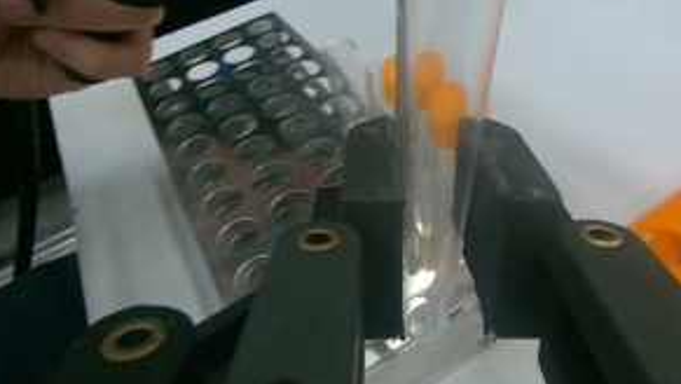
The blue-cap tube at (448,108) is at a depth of 2.7 in.
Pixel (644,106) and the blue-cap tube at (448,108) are 11.9 in apart.
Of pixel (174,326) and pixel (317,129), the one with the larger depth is pixel (317,129).
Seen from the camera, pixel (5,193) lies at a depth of 53.1 in.
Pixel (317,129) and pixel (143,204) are 6.4 in apart.
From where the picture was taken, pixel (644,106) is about 12.0 in away.
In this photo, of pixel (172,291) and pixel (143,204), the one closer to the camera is pixel (172,291).
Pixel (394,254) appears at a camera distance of 3.2 in.
